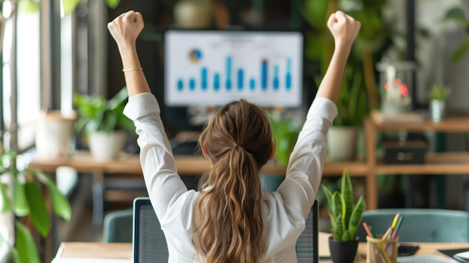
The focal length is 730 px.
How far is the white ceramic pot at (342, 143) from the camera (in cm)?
400.0
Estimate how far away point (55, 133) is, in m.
3.846
